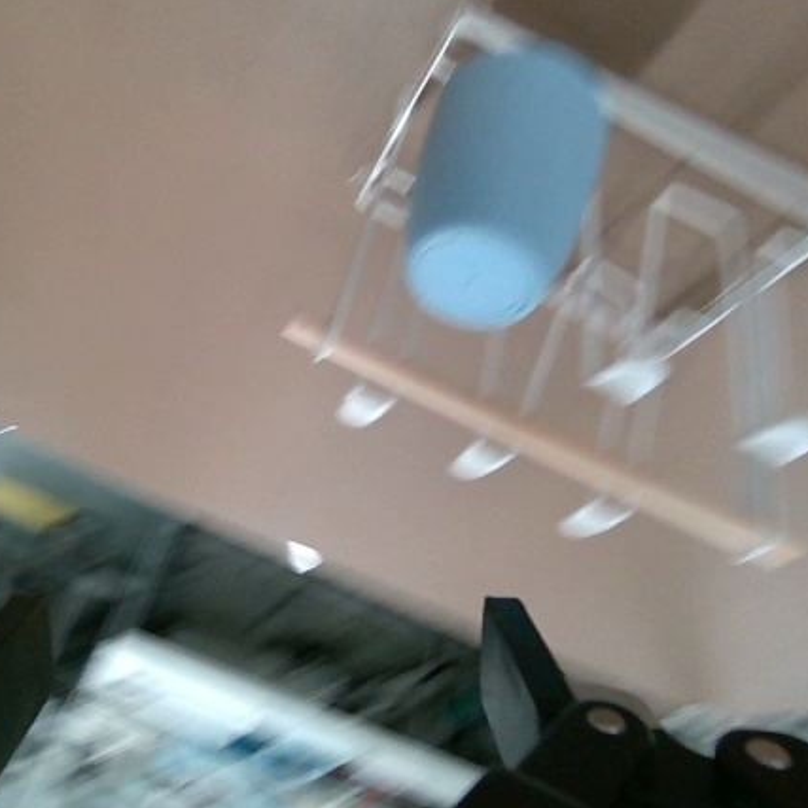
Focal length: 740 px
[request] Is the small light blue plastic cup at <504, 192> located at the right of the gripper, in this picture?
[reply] Yes.
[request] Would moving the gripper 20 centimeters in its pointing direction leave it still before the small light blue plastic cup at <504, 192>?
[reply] No.
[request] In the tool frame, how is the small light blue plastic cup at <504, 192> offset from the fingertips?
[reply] Right by 7.9 centimeters, up by 11.5 centimeters, forward by 10.8 centimeters.
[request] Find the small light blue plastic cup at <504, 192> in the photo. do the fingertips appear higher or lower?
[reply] Lower.
